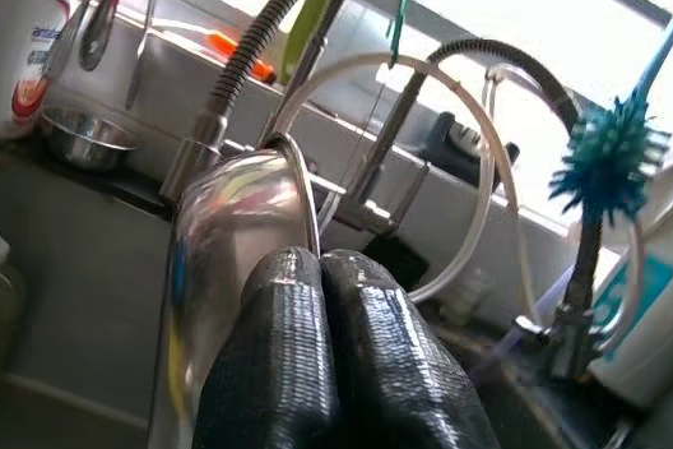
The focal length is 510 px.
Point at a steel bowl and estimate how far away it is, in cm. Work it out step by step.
Location: (86, 140)
Edges: (40, 125), (125, 155)
Apparent span = √((125 − 40)² + (155 − 125)²) = 90 px
Physical span ≈ 8.0 cm
Depth = focal length × physical span / apparent span = 510 × 8.0 / 90 = 45.3 cm
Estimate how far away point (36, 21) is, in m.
0.413
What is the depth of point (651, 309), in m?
0.449
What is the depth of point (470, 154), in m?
0.553
